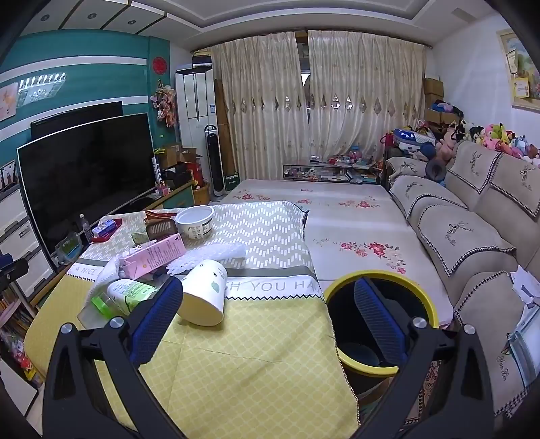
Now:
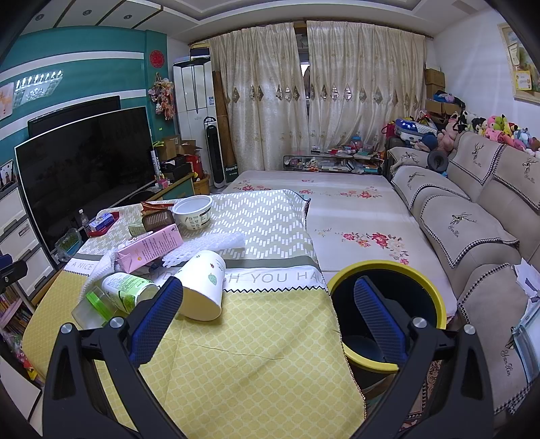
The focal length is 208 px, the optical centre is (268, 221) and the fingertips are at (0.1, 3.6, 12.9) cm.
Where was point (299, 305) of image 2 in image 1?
[297, 312]
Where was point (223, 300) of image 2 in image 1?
[225, 307]
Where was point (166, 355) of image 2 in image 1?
[171, 358]
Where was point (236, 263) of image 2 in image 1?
[237, 272]
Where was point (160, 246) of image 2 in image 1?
[165, 254]
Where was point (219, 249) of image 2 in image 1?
[221, 258]
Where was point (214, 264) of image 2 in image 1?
[217, 273]
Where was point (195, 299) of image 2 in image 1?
[198, 305]
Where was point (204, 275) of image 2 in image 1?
[207, 283]
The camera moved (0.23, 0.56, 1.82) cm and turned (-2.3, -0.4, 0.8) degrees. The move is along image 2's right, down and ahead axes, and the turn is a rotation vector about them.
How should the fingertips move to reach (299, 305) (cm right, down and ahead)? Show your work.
Match in image 1: (297, 312)
Lens distortion: small
With the camera's turn undone = (297, 312) rotated by (2.3, 0.4, -0.8) degrees = (299, 302)
Shift in y = 302 - 305 = -3 px, too small to triangulate
Estimated depth ≈ 25.3 cm
Right of the camera ≈ 4.1 cm
Down from the camera ≈ 11.0 cm
Offset = (right, down, depth) - fingertips = (4.1, 11.0, 25.3) - (0.1, 3.6, 12.9) = (4.0, 7.4, 12.4) cm
If I closed now, would that point be between the fingertips? no
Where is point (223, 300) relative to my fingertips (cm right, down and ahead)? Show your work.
Match in image 1: (225, 307)
Lens distortion: small
With the camera's turn undone = (225, 307) rotated by (2.3, 0.4, -0.8) degrees = (228, 298)
Shift in x = 228 - 223 = 5 px, too small to triangulate
Estimated depth ≈ 27.0 cm
Right of the camera ≈ -6.2 cm
Down from the camera ≈ 11.1 cm
Offset = (right, down, depth) - fingertips = (-6.2, 11.1, 27.0) - (0.1, 3.6, 12.9) = (-6.3, 7.5, 14.1) cm
If I closed now, would that point be between the fingertips? no
